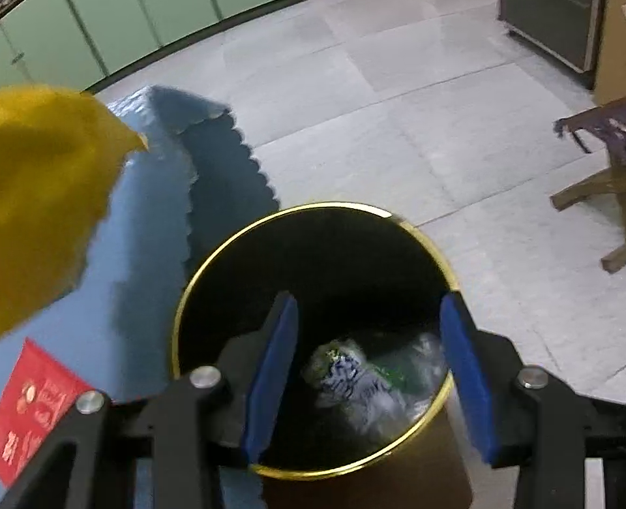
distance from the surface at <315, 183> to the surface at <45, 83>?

Roughly 193cm.

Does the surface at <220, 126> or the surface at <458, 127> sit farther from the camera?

The surface at <458, 127>.

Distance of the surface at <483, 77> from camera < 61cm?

No.

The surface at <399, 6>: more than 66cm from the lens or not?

Yes.

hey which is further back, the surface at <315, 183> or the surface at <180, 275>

The surface at <315, 183>.

